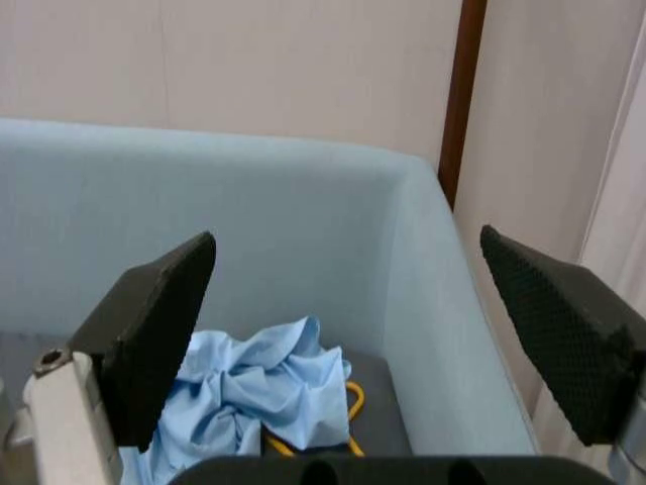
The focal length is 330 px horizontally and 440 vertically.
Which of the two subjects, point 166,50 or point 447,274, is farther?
point 166,50

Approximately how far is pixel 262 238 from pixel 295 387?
0.929 ft

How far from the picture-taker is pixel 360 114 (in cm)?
81.0

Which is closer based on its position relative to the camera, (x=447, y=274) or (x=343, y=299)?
(x=447, y=274)

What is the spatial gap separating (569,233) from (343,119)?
2.192ft

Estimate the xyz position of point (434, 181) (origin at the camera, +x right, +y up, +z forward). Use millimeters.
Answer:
(262, 107, 745)

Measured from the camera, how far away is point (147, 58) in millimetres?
782

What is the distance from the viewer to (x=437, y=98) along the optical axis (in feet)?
2.61

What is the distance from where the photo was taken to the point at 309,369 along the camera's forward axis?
0.61m

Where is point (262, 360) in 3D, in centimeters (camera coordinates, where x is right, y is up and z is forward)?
(-11.0, -16.9, 63.7)

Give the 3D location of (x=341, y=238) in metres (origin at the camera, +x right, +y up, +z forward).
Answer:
(0.052, 0.010, 0.774)

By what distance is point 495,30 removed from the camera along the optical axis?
2.484ft

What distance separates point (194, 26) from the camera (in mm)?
763

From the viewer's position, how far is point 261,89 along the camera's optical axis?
0.80 meters

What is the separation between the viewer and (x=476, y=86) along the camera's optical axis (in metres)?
0.79

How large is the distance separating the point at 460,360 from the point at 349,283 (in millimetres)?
353

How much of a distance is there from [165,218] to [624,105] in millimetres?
1110

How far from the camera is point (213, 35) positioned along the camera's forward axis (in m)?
0.77

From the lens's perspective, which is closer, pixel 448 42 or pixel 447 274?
pixel 447 274

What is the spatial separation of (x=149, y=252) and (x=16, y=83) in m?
0.46

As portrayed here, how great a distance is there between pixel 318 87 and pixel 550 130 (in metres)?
0.59
